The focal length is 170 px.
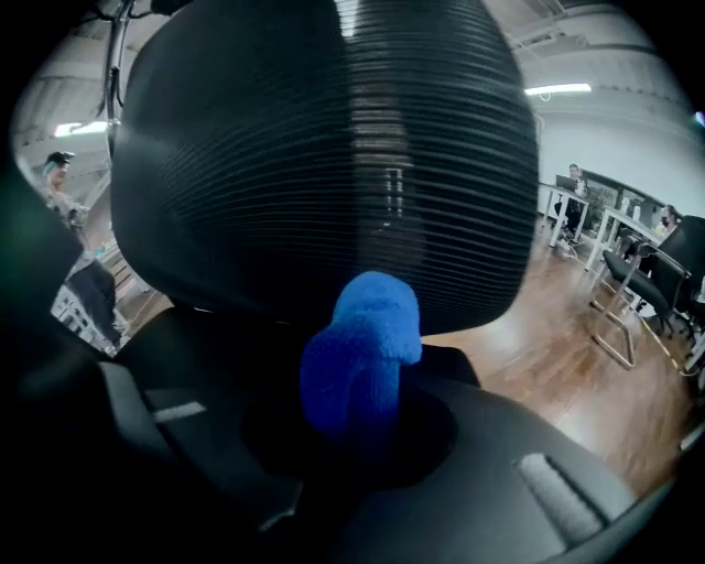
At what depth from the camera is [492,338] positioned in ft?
2.188

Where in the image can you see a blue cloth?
[365,347]
